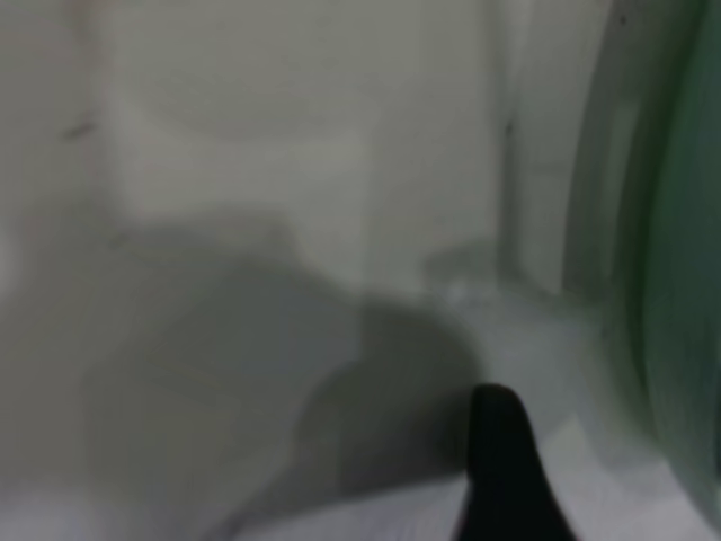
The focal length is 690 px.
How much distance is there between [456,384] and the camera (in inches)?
5.15

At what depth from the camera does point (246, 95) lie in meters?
0.09

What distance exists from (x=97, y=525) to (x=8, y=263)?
4.1cm

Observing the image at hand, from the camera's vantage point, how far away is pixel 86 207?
0.279ft

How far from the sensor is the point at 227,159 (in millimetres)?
92

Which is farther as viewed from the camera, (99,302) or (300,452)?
(300,452)

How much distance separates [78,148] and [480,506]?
66 millimetres

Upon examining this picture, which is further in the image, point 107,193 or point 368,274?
point 368,274

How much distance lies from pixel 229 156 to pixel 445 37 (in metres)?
0.04

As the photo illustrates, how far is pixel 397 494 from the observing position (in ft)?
0.43

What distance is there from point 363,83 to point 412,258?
0.102 feet

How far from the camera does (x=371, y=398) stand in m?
0.12

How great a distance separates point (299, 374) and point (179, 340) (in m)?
0.02

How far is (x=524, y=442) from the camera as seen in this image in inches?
4.13

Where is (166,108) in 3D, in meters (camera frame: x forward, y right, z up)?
(0.087, -0.025, 0.021)

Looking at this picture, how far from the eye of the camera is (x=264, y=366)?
10.7cm

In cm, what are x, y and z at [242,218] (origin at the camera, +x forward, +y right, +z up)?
(9.7, -1.8, 0.9)

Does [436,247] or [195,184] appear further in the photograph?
[436,247]

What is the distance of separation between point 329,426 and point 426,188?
0.142 ft

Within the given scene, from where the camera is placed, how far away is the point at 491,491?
0.09m

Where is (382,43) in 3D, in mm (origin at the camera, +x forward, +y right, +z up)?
(98, 2, 33)
